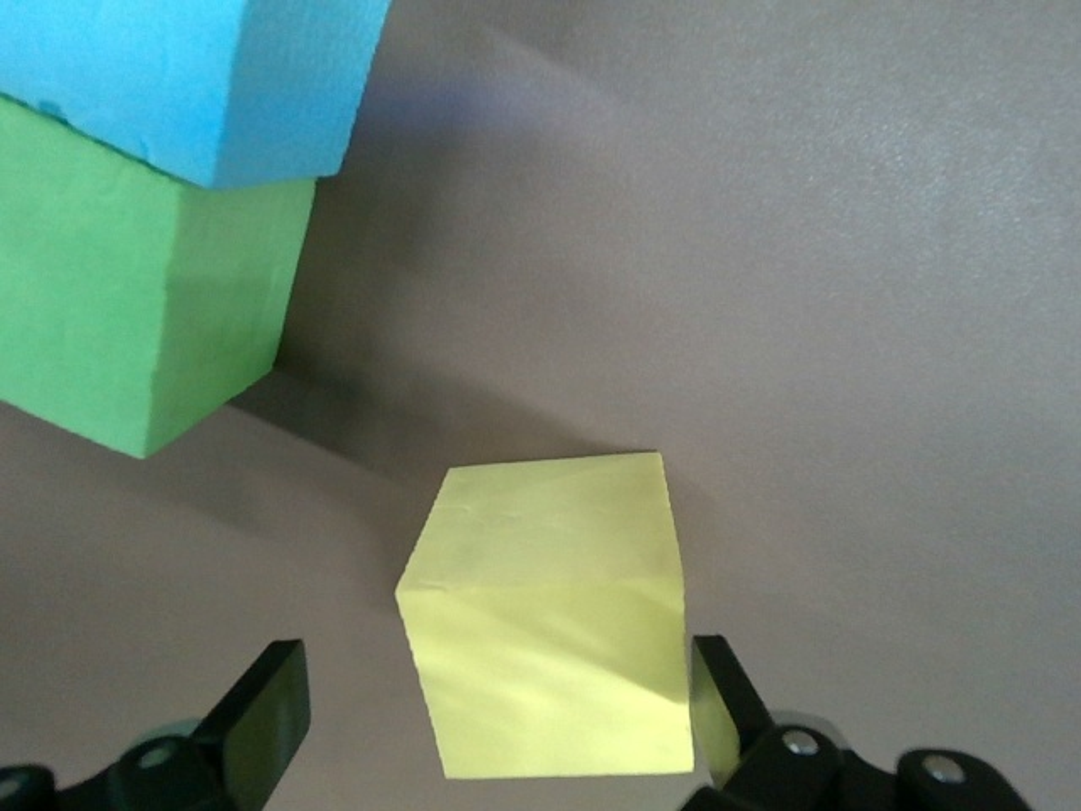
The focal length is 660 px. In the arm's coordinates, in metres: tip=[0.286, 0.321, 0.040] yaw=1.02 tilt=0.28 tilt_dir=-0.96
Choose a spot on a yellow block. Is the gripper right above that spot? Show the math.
Yellow block: pixel (549, 627)
Spot straight below the gripper: (501, 646)
Gap right in the image ≈ 0.014 m
Gap up in the image ≈ 0.018 m
Image right, in the arm's axes = (cos(yaw), sin(yaw)) = (cos(1.02), sin(1.02)) = (0.523, 0.852)
Image up, in the arm's axes = (-sin(yaw), cos(yaw)) = (-0.852, 0.523)
Move = gap right × image right + gap up × image up = 0.014 × (0.523, 0.852) + 0.018 × (-0.852, 0.523) = (-0.008, 0.021) m
Target = tip + move = (0.286, 0.321) + (-0.008, 0.021) = (0.278, 0.342) m
Distance to move = √((-0.008)² + 0.021²) = 0.022 m
Lined up (within 0.02 m)? 0.022 ≥ 0.02, so no
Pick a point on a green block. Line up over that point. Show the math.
Green block: pixel (135, 304)
Spot straight below the gripper: (501, 646)
Gap right in the image ≈ -0.067 m
Gap up in the image ≈ 0.089 m
Image right, in the arm's axes = (cos(yaw), sin(yaw)) = (cos(1.02), sin(1.02)) = (0.523, 0.852)
Image up, in the arm's axes = (-sin(yaw), cos(yaw)) = (-0.852, 0.523)
Move = gap right × image right + gap up × image up = -0.067 × (0.523, 0.852) + 0.089 × (-0.852, 0.523) = (-0.111, -0.011) m
Target = tip + move = (0.286, 0.321) + (-0.111, -0.011) = (0.175, 0.310) m
Distance to move = √((-0.111)² + (-0.011)²) = 0.112 m
Lined up before moving (within 0.02 m)? 0.112 ≥ 0.02, so no
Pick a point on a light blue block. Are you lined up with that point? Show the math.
Light blue block: pixel (222, 76)
Spot straight below the gripper: (501, 646)
Gap right in the image ≈ -0.041 m
Gap up in the image ≈ 0.128 m
Image right, in the arm's axes = (cos(yaw), sin(yaw)) = (cos(1.02), sin(1.02)) = (0.523, 0.852)
Image up, in the arm's axes = (-sin(yaw), cos(yaw)) = (-0.852, 0.523)
Move = gap right × image right + gap up × image up = -0.041 × (0.523, 0.852) + 0.128 × (-0.852, 0.523) = (-0.130, 0.032) m
Target = tip + move = (0.286, 0.321) + (-0.130, 0.032) = (0.156, 0.353) m
Distance to move = √((-0.130)² + 0.032²) = 0.134 m
Lined up (within 0.02 m)? 0.134 ≥ 0.02, so no
